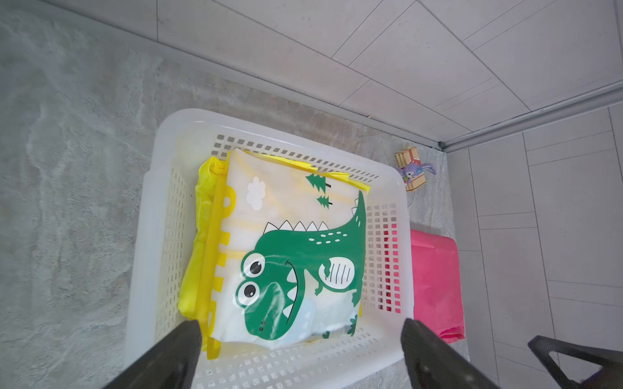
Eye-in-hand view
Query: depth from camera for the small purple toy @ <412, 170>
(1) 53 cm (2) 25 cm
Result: 1
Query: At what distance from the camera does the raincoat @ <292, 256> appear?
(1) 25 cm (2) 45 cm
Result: 1
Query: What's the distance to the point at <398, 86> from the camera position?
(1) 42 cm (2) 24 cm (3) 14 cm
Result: 1
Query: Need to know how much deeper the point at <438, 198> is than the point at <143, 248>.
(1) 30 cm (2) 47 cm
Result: 2
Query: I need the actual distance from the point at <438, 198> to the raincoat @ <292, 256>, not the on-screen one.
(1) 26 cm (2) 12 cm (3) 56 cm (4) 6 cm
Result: 3
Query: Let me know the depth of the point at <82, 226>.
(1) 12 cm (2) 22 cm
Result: 2
